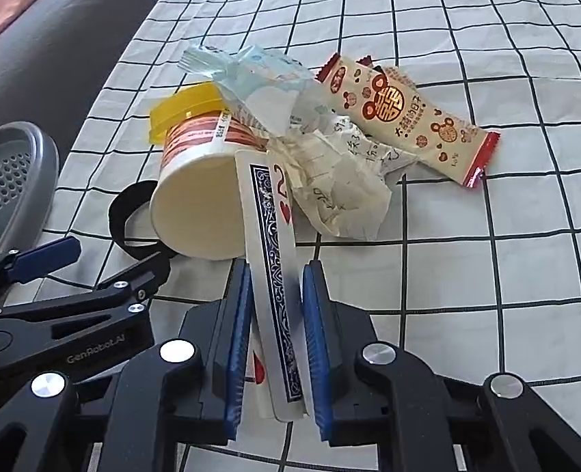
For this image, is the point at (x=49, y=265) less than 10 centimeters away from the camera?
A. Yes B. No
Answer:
B
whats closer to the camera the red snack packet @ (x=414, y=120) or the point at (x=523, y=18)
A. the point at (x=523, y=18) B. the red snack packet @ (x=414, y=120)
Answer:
B
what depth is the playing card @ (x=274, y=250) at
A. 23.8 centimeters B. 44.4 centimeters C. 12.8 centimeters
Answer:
C
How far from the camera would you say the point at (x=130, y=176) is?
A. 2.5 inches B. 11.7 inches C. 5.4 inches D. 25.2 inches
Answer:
B
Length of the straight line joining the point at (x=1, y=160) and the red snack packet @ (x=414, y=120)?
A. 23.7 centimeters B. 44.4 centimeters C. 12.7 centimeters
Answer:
B
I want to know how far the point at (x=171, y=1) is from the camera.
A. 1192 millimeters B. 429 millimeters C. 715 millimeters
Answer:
B
